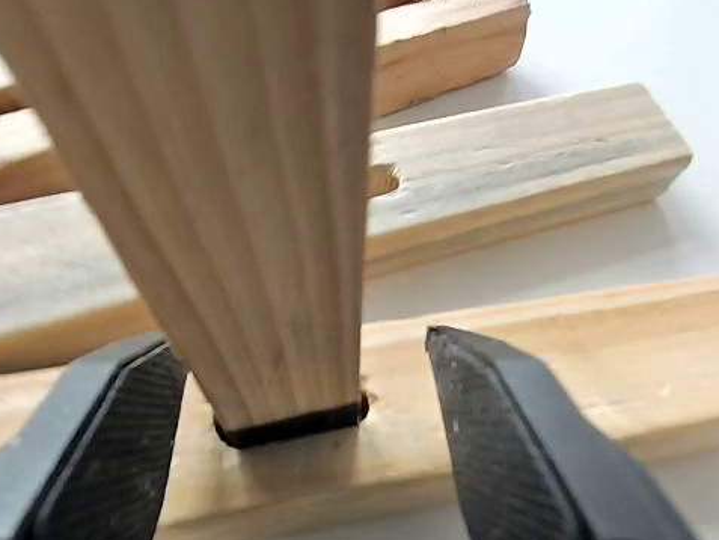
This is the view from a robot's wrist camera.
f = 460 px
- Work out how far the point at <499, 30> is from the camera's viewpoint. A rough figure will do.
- about 0.18 m
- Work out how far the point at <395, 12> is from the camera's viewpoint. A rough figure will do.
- about 0.17 m
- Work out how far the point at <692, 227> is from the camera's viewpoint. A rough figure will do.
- about 0.16 m
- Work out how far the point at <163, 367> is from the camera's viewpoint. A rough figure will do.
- about 0.08 m
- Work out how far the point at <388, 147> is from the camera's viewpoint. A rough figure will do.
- about 0.14 m
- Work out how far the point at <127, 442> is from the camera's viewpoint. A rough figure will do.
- about 0.06 m
